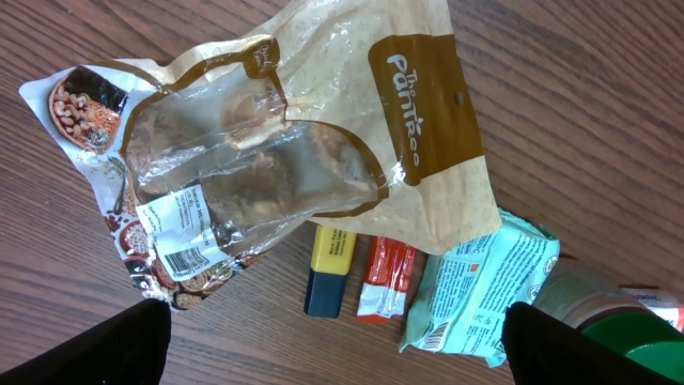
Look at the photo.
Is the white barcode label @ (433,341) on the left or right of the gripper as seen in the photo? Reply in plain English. Compared with the jaws, the white barcode label @ (433,341) is off to the right.
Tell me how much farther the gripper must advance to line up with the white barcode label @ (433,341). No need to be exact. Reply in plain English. Along where the gripper points, the separation between its tips and the white barcode label @ (433,341) is 10 centimeters.
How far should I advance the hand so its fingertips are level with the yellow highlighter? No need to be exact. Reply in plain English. Ignoring sideways offset, the yellow highlighter is ahead of the fingertips along the approach axis by 11 centimeters.
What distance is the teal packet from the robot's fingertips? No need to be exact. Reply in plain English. Right now, the teal packet is 15 centimeters from the gripper tips.
